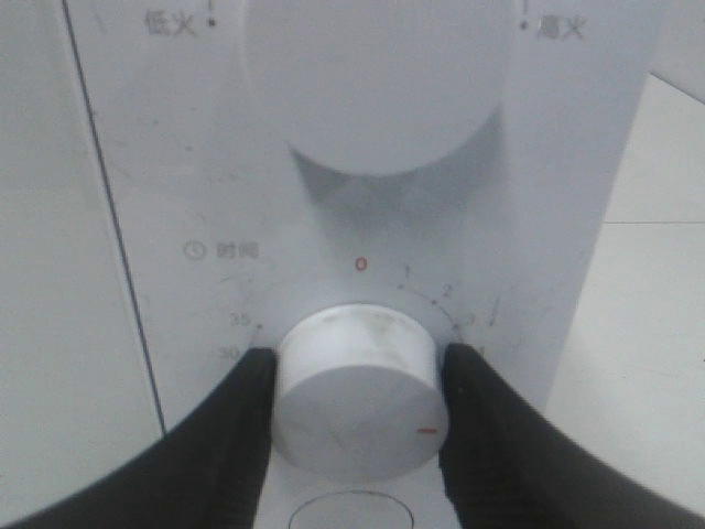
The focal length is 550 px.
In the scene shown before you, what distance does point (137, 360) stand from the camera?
0.399 feet

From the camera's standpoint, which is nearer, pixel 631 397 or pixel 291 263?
pixel 291 263

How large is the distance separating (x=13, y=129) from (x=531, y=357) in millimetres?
113

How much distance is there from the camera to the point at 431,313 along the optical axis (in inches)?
4.61

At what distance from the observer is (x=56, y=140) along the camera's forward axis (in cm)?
9.5

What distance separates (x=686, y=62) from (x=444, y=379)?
2.434ft

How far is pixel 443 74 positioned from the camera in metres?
0.075

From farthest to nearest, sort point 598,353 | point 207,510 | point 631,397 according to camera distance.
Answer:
1. point 598,353
2. point 631,397
3. point 207,510

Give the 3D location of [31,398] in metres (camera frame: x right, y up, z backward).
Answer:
(-0.073, -0.035, -0.127)

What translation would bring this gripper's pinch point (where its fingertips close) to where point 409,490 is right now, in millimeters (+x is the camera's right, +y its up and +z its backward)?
(15, -35, -28)

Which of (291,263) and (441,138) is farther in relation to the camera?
(291,263)

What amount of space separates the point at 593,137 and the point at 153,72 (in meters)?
0.076

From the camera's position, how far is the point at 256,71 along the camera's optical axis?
0.074 m

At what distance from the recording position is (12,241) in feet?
0.345

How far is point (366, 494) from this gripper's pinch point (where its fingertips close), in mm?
47

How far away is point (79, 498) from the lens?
0.212 ft

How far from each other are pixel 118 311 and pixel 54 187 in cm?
2.9

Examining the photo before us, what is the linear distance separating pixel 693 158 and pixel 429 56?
55.9 cm

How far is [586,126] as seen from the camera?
0.097 m

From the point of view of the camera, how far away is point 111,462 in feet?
0.456

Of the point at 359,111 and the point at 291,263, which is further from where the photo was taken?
the point at 291,263

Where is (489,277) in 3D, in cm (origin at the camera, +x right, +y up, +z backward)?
(2.8, -0.7, -11.3)

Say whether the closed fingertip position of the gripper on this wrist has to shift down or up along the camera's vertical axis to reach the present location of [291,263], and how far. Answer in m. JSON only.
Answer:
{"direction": "up", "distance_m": 0.027}

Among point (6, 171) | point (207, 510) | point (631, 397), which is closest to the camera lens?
point (207, 510)

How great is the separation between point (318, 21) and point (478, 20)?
0.021 metres

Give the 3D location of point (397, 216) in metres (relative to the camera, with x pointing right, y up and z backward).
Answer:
(0.008, 0.005, -0.104)

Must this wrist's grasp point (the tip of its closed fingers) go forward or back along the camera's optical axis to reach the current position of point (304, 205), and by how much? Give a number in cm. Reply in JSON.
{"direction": "back", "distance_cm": 1.8}
